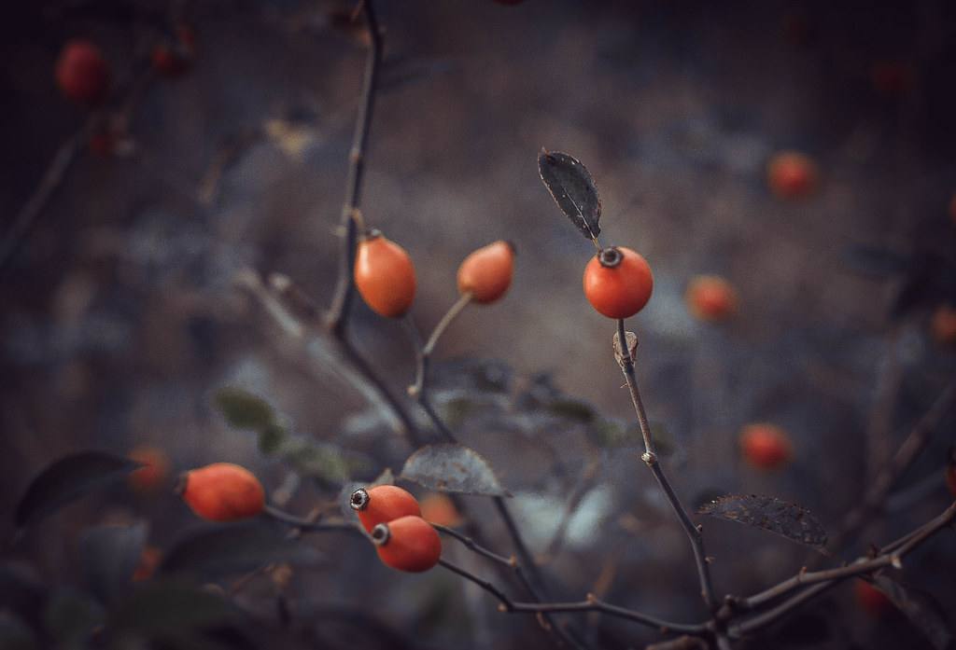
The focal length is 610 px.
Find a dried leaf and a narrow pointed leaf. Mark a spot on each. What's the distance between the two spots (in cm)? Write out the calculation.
Dried leaf: at (769, 518), depth: about 12.7 cm
Narrow pointed leaf: at (235, 550), depth: about 15.1 cm
Gap across the image: about 12.1 cm
Depth gap = 15.1 - 12.7 = 2.4 cm
Distance = sqrt(gap across the image^2 + depth gap^2) = sqrt(12.1^2 + 2.4^2) = 12.3 cm
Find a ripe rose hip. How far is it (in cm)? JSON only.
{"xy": [223, 492], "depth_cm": 14.2}
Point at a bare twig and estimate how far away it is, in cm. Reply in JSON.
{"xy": [660, 472], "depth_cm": 12.2}
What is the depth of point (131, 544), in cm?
15.4
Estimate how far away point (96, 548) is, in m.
0.153
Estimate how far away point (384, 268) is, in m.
0.143
